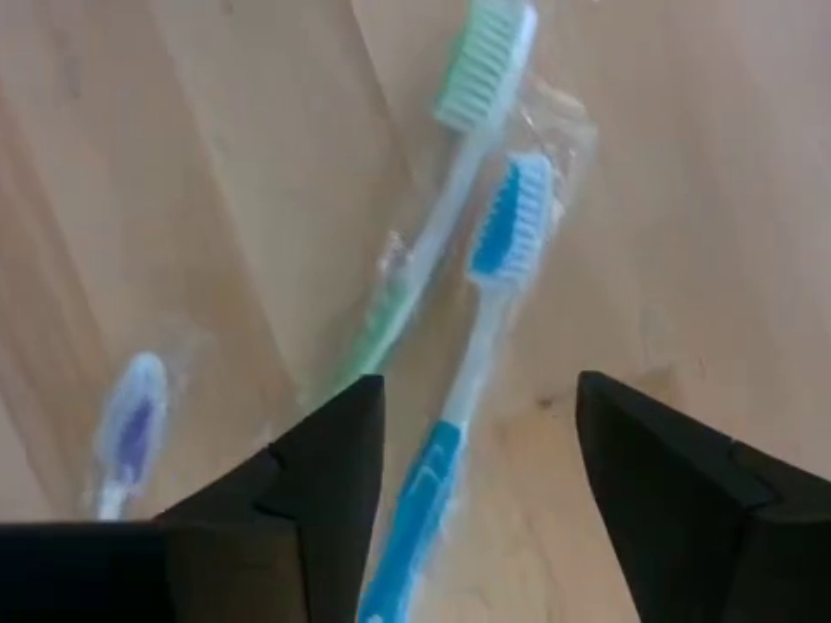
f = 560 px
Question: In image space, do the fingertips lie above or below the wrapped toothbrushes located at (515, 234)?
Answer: The fingertips appear below the wrapped toothbrushes located at (515, 234) in the picture.

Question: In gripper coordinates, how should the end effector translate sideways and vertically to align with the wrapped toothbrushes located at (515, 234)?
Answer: The sideways and vertical offset from the gripper's axis to the wrapped toothbrushes located at (515, 234) is 0.7 centimetres to the right and 2.6 centimetres up.

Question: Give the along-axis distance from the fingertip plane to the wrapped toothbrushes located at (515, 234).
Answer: For the fingertips to be even with the wrapped toothbrushes located at (515, 234), the arm must advance 2.9 centimetres.

